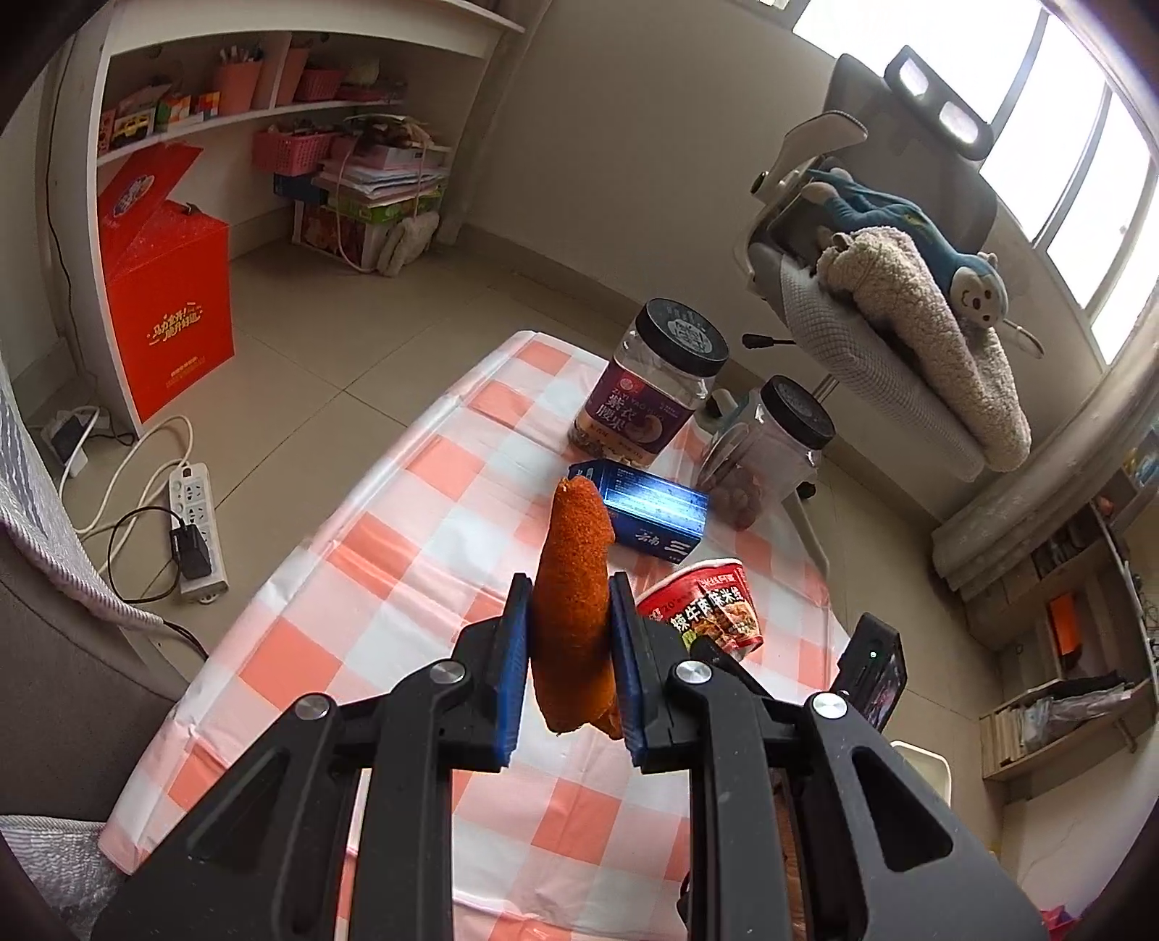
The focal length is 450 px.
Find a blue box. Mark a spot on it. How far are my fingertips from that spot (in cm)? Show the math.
Where the fingertips would meet: at (569, 596), depth ≈ 13.1 cm
Blue box: at (658, 517), depth ≈ 39.6 cm
Ahead = object depth - fingertip depth = 39.6 - 13.1 = 26.5 cm
Right of the fingertips ≈ 7.9 cm
Down from the fingertips ≈ -0.1 cm
Total distance = √(ahead² + right² + down²) = √(26.5² + 7.9² + (-0.1)²) = 27.7 cm
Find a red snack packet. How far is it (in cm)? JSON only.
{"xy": [706, 599], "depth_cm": 34.0}
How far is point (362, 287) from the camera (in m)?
0.97
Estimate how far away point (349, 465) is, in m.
0.67
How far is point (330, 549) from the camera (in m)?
0.30
